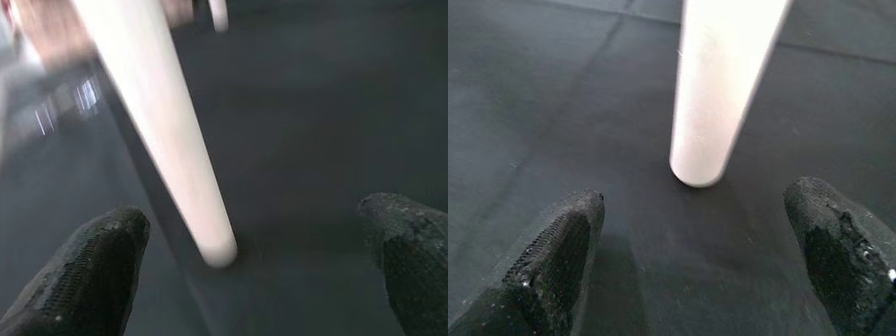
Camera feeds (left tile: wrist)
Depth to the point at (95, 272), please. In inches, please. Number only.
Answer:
2.8
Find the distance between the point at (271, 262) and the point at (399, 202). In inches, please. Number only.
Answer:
5.5
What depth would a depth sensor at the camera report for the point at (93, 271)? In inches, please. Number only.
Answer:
2.7
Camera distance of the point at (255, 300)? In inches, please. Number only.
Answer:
7.9
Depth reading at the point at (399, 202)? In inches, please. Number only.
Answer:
3.4
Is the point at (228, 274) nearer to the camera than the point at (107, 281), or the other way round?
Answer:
point at (107, 281)
